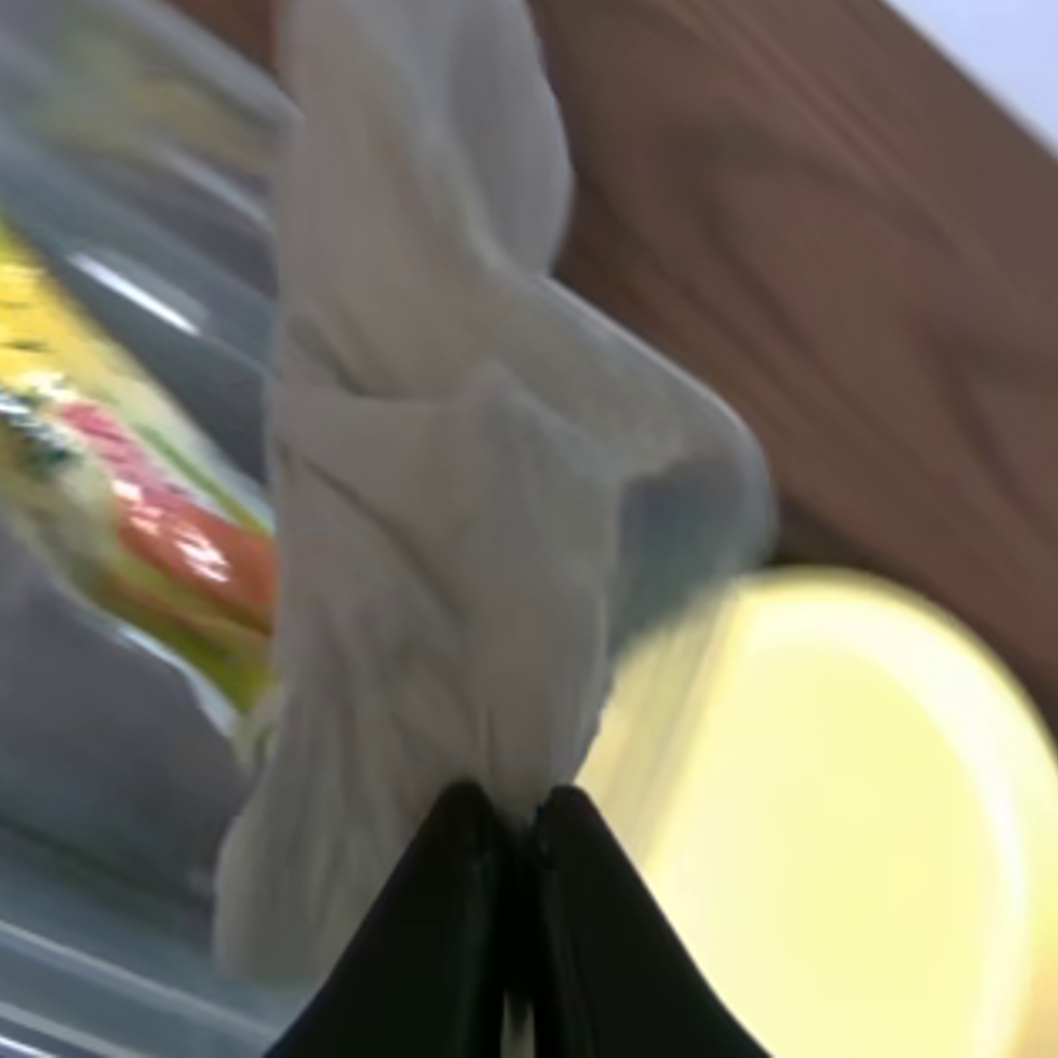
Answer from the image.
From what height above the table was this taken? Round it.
25 cm
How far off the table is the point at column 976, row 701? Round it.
2 cm
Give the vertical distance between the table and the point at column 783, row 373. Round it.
0 cm
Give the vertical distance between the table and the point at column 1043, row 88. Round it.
2 cm
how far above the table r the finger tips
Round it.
16 cm
